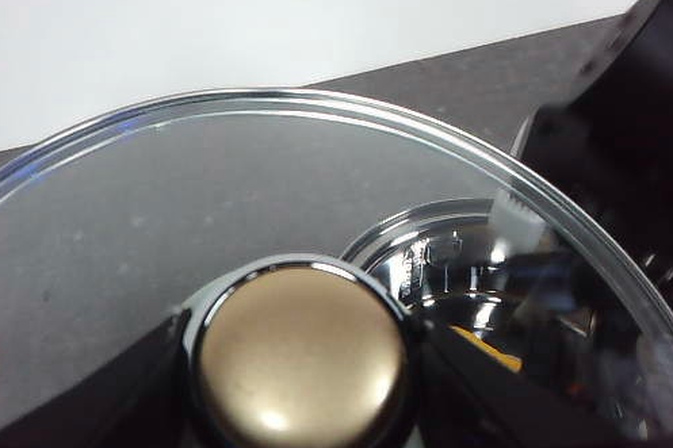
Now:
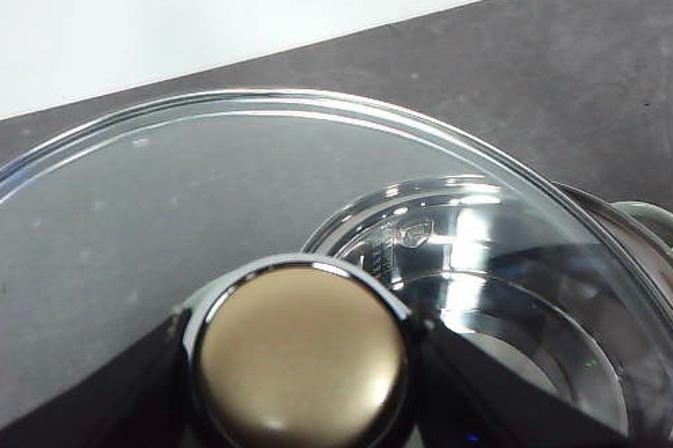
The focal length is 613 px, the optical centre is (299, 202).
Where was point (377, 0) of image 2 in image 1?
[405, 38]
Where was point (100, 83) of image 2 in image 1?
hidden
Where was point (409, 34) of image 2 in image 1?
[436, 70]
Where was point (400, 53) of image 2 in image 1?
[427, 88]
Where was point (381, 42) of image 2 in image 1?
[408, 77]
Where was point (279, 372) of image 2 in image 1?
moved
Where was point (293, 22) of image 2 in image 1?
[325, 56]
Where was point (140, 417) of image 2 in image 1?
on the gripper
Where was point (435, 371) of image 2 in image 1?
on the gripper
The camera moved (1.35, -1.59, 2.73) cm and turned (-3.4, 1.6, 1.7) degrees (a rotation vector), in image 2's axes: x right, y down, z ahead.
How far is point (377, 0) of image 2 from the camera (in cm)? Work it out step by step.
In image 1: (405, 38)
Lens distortion: small
Without the rotation = (405, 38) rotated by (3.4, -1.6, -1.7) degrees = (384, -4)
Disparity in x = 384 − 377 = 7 px, too small to triangulate
Depth by eye ≈ 83.9 cm
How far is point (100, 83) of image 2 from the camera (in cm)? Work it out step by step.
In image 1: hidden, so can't triangulate
Depth by eye ≈ 80.0 cm
